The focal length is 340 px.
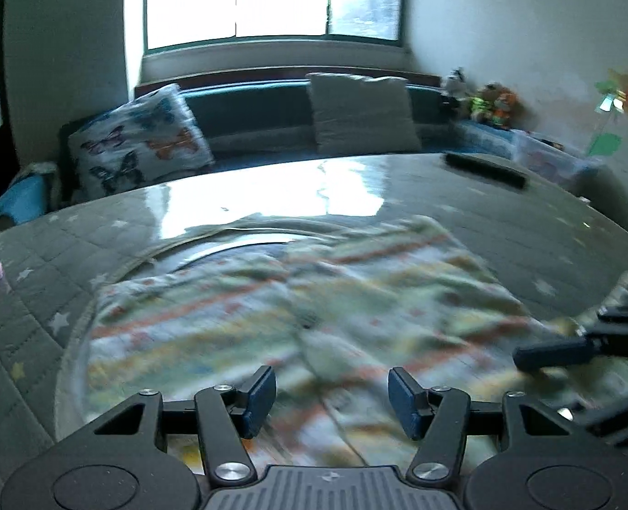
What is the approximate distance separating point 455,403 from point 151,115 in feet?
5.408

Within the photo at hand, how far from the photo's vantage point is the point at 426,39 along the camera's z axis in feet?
7.141

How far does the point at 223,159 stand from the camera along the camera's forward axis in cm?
161.6

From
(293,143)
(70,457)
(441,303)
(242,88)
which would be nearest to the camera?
(70,457)

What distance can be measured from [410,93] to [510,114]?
0.620 metres

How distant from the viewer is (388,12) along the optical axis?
230.3 cm

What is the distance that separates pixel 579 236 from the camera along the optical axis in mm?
365

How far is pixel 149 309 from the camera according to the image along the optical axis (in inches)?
9.67

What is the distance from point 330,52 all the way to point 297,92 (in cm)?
92.2

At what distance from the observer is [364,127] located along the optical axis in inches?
68.22

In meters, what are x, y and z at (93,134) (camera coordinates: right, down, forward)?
(-1.013, -0.578, 1.254)

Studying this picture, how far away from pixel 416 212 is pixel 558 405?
0.904ft

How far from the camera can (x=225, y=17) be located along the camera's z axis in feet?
6.622

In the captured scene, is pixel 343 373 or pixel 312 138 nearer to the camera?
pixel 343 373

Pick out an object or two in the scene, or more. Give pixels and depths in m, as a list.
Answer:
- round table (558, 226): 0.386 m
- butterfly cushion (140, 151): 1.306 m
- plain grey cushion (361, 106): 1.707 m
- garment (311, 308): 0.245 m

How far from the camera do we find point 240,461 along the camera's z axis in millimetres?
61

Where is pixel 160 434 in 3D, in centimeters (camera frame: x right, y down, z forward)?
(-4.1, 4.5, 7.2)

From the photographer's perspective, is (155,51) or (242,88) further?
(155,51)
